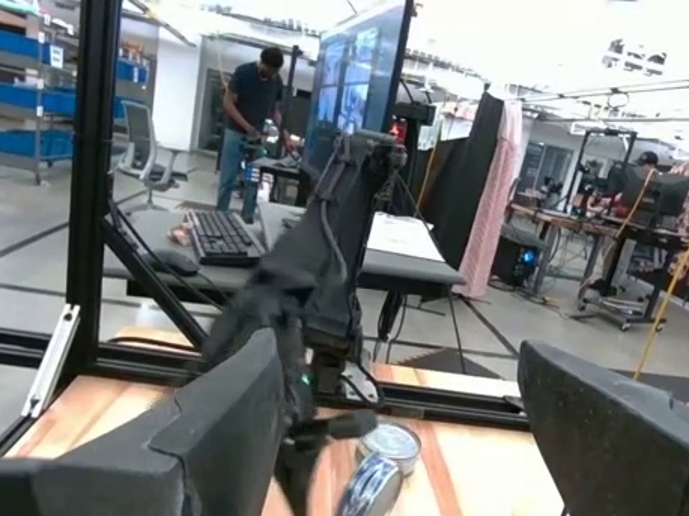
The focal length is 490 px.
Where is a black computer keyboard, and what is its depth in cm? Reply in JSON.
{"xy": [226, 245], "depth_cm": 115.2}
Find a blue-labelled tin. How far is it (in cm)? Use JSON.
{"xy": [370, 495], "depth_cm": 52.8}
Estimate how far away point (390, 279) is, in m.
1.144
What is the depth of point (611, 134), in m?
5.256
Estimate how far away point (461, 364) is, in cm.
319.9
